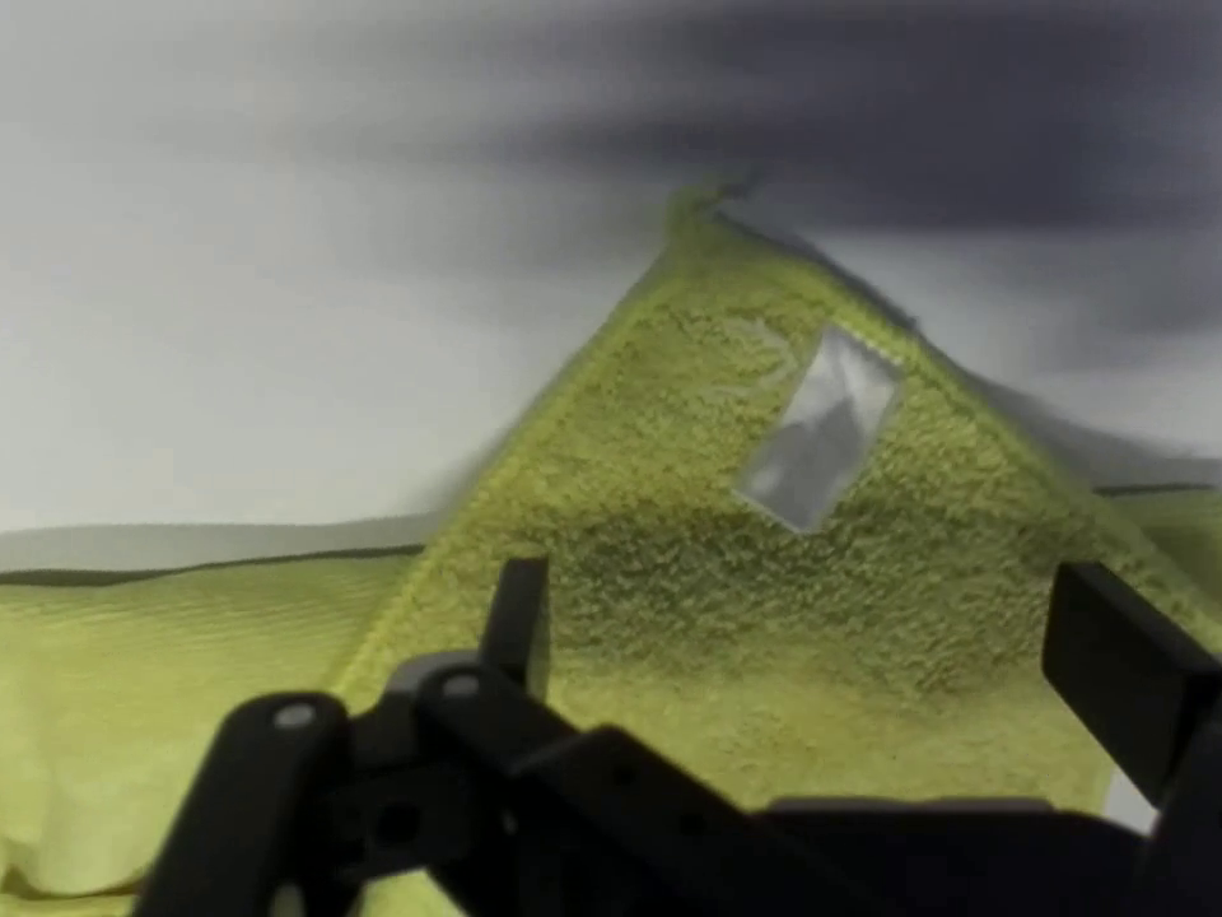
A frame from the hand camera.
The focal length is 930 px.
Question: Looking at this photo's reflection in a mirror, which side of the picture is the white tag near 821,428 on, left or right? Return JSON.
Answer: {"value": "left"}

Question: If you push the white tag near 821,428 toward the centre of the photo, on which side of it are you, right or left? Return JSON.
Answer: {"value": "right"}

